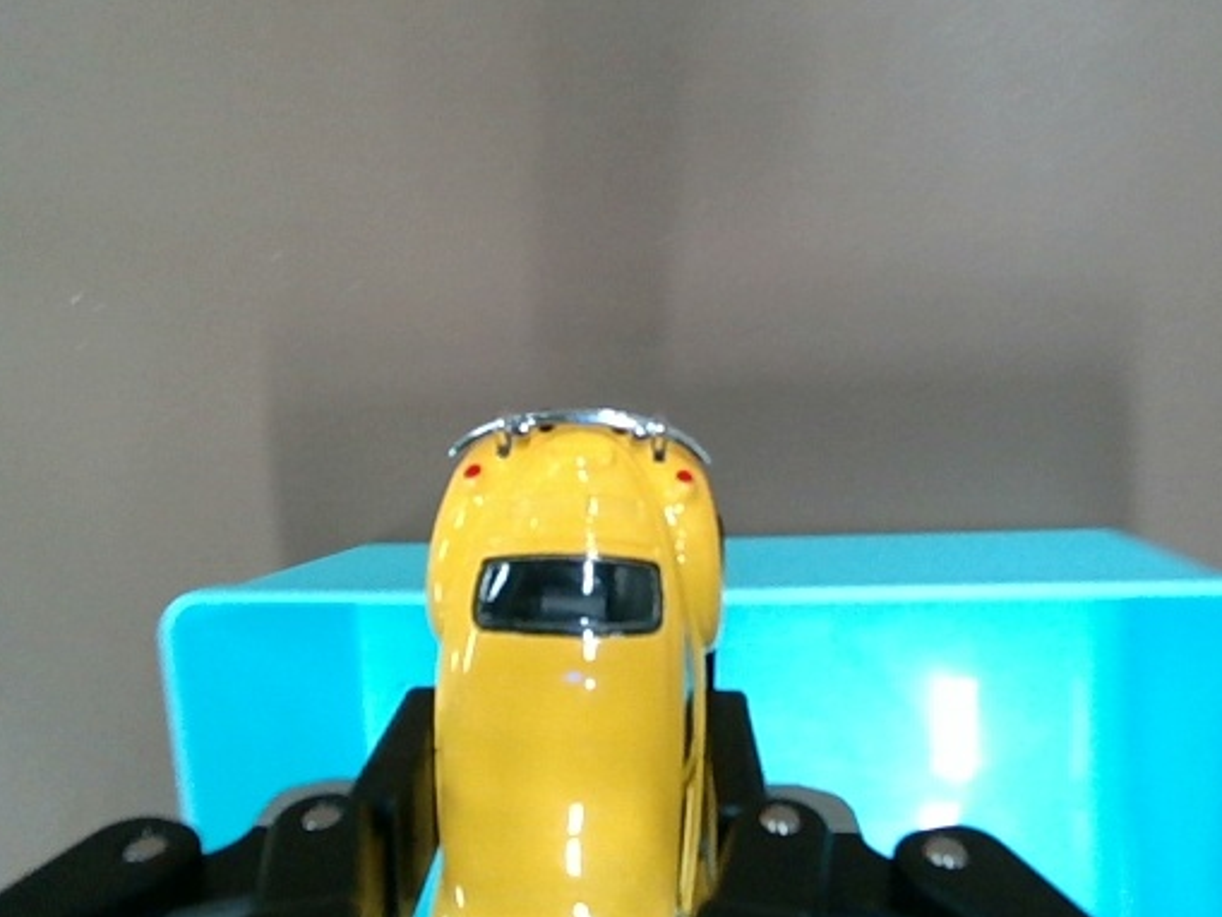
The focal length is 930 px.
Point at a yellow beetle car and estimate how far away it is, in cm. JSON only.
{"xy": [574, 553], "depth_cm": 13.8}
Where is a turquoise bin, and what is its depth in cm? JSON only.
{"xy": [1086, 697], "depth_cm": 32.8}
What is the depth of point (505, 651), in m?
0.14
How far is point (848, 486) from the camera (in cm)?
34.4
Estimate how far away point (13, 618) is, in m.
0.41
